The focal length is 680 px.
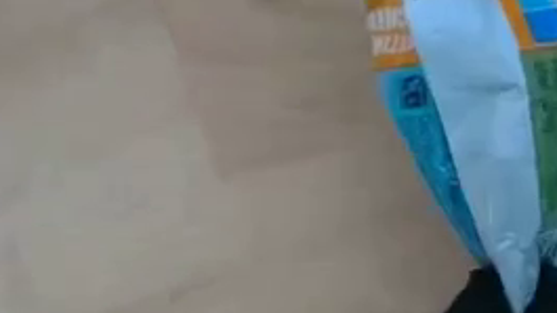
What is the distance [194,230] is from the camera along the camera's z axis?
0.138 m

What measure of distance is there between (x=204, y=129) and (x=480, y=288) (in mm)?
61

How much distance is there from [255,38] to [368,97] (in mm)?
22

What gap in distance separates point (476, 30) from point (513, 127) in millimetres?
14

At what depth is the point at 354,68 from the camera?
4.66 inches

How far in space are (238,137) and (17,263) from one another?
0.057 m

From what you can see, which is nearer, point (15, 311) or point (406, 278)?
point (406, 278)

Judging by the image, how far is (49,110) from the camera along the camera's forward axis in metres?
0.142

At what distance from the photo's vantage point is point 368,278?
127 mm

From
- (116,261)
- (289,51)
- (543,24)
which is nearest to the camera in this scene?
(543,24)

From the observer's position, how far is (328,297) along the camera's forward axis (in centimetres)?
13.2

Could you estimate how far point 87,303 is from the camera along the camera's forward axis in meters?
0.151

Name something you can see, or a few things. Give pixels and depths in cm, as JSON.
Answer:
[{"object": "blue-green-and-silver granola bar", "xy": [509, 122], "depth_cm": 9.1}]

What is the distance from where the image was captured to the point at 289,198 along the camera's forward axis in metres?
0.129

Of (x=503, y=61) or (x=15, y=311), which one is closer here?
(x=503, y=61)

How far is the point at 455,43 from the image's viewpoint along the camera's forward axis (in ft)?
0.301

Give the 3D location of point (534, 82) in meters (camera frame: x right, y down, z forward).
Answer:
(0.035, -0.010, 0.090)

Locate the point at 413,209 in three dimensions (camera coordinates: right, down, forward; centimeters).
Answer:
(2.4, 0.9, 12.1)
